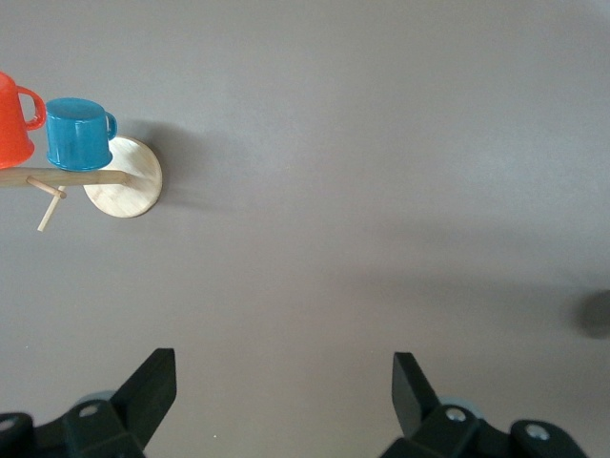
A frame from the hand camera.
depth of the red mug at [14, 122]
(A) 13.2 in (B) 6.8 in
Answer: A
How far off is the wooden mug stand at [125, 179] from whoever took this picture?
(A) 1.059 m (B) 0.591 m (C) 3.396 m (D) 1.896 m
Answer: B
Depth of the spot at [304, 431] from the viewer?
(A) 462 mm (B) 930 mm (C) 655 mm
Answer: C
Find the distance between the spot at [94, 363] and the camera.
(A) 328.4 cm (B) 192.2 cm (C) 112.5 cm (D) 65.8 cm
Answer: D
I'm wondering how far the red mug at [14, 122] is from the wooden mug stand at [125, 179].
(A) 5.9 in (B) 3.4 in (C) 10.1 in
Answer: C
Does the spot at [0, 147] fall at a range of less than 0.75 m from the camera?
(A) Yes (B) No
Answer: A
